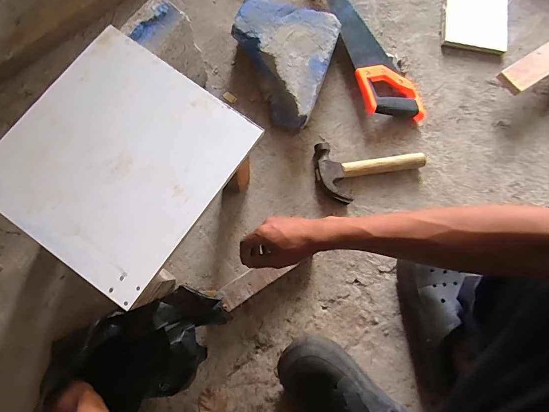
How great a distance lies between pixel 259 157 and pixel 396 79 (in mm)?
330

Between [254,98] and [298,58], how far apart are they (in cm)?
12.0

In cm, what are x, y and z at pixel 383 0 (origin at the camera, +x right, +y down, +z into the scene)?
(24.4, -47.0, 77.5)

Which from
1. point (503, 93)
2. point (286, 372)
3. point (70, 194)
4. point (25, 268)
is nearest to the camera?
point (70, 194)

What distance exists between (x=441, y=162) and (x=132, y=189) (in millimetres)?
605

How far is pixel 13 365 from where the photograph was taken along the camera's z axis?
0.540 m

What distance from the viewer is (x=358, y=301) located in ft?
2.076

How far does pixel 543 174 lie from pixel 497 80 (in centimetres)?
21.6

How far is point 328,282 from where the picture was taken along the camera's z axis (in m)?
0.633

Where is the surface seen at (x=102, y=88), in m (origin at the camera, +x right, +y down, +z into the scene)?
(-0.242, -0.165, 0.439)

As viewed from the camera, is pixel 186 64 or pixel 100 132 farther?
pixel 186 64

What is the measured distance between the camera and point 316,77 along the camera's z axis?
0.635 m

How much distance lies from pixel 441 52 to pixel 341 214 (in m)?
0.436

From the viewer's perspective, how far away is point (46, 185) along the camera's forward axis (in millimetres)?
404

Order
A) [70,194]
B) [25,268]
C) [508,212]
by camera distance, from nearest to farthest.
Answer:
[508,212]
[70,194]
[25,268]

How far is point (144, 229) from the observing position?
40.9 centimetres

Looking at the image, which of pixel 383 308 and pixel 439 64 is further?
pixel 439 64

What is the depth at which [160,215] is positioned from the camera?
0.414 m

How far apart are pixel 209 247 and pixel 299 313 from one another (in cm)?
20.8

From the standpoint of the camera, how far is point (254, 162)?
0.667m

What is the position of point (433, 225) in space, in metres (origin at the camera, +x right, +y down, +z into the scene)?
(0.173, 0.021, 0.380)

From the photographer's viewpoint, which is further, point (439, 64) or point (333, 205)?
point (439, 64)

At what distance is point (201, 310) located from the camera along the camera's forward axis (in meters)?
0.504
